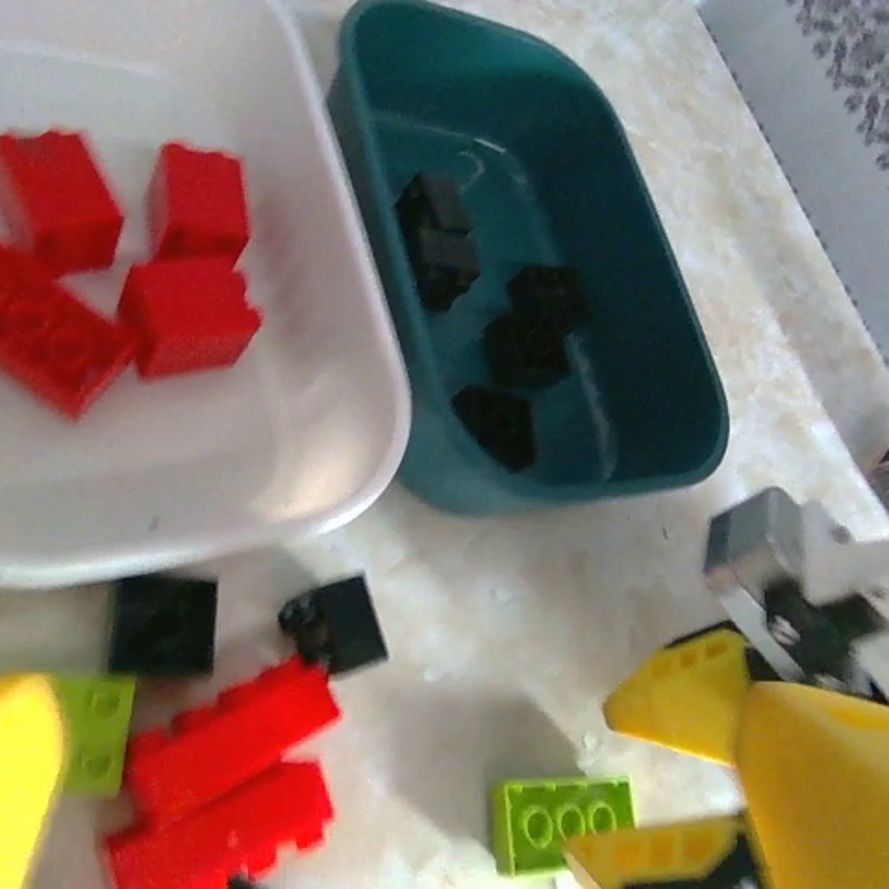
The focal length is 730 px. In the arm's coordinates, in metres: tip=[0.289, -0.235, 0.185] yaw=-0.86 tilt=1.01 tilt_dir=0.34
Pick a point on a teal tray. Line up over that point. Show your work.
Teal tray: at (626, 352)
Going straight down, the gripper lands at: (149, 762)
Error right in the picture ≈ 0.208 m
Error up in the picture ≈ 0.200 m
Picture right, in the arm's axes = (cos(yaw), sin(yaw)) = (cos(-0.86), sin(-0.86)) = (0.652, -0.758)
Picture up, in the arm's axes = (-sin(yaw), cos(yaw)) = (0.758, 0.652)
Move = error right × picture right + error up × picture up = 0.208 × (0.652, -0.758) + 0.200 × (0.758, 0.652) = (0.287, -0.027) m
New position = tip + move = (0.289, -0.235) + (0.287, -0.027) = (0.576, -0.262) m
Length of the move = √(0.287² + (-0.027)²) = 0.288 m
Already lined up (within 0.02 m)? 0.288 ≥ 0.02, so no
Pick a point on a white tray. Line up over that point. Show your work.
White tray: at (275, 463)
Going straight down, the gripper lands at: (149, 762)
Error right in the picture ≈ 0.038 m
Error up in the picture ≈ 0.111 m
Picture right, in the arm's axes = (cos(yaw), sin(yaw)) = (cos(-0.86), sin(-0.86)) = (0.652, -0.758)
Picture up, in the arm's axes = (-sin(yaw), cos(yaw)) = (0.758, 0.652)
Move = error right × picture right + error up × picture up = 0.038 × (0.652, -0.758) + 0.111 × (0.758, 0.652) = (0.109, 0.044) m
New position = tip + move = (0.289, -0.235) + (0.109, 0.044) = (0.398, -0.191) m
Length of the move = √(0.109² + 0.044²) = 0.118 m
Already lined up (within 0.02 m)? 0.118 ≥ 0.02, so no
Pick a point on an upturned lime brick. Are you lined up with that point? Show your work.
Upturned lime brick: at (562, 821)
Going straight down, the gripper lands at: (149, 762)
Error right in the picture ≈ 0.163 m
Error up in the picture ≈ -0.015 m
Picture right, in the arm's axes = (cos(yaw), sin(yaw)) = (cos(-0.86), sin(-0.86)) = (0.652, -0.758)
Picture up, in the arm's axes = (-sin(yaw), cos(yaw)) = (0.758, 0.652)
Move = error right × picture right + error up × picture up = 0.163 × (0.652, -0.758) + (-0.015) × (0.758, 0.652) = (0.095, -0.133) m
New position = tip + move = (0.289, -0.235) + (0.095, -0.133) = (0.384, -0.368) m
Length of the move = √(0.095² + (-0.133)²) = 0.163 m
Lined up (within 0.02 m)? 0.163 ≥ 0.02, so no
